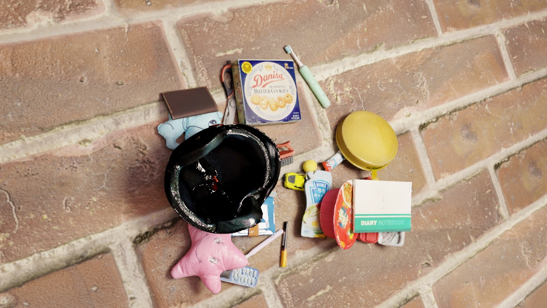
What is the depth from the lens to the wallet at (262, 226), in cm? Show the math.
Edges: (272, 196), (232, 236)
Actual size across the view ≈ 14.8 cm
Size in pixels = √((272 − 232)² + (236 − 196)²) = 57 px
Focal length ≈ 390 px
Depth = focal length × actual size / size in pixels = 390 × 14.8 / 57 = 101.3 cm
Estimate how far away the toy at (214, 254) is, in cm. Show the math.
Edges: (191, 242), (248, 263)
Actual size across the view ≈ 15.0 cm
Size in pixels = √((248 − 191)² + (263 − 242)²) = 61 px
Depth = focal length × actual size / size in pixels = 390 × 15.0 / 61 = 95.9 cm
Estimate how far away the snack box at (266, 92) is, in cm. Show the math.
Edges: (234, 92), (297, 92)
Actual size across the view ≈ 17.7 cm
Size in pixels = 297 − 234 = 63 px
Depth = focal length × actual size / size in pixels = 390 × 17.7 / 63 = 109.6 cm
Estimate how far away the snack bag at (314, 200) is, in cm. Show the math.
Edges: (319, 170), (314, 237)
Actual size across the view ≈ 19.3 cm
Size in pixels = √((319 − 314)² + (237 − 170)²) = 67 px
Depth = focal length × actual size / size in pixels = 390 × 19.3 / 67 = 112.3 cm
